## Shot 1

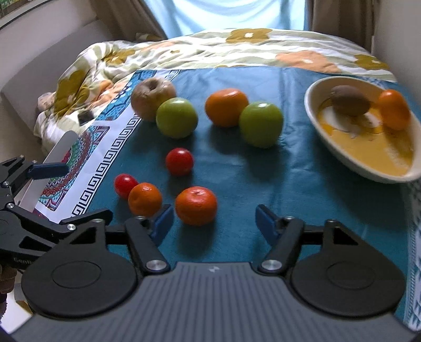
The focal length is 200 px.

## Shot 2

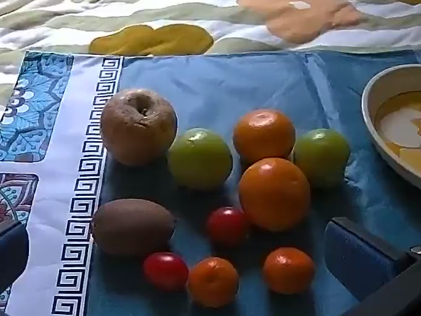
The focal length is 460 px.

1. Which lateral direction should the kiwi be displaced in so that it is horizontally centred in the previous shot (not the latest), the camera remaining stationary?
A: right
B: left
B
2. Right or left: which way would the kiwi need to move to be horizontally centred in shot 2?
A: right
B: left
A
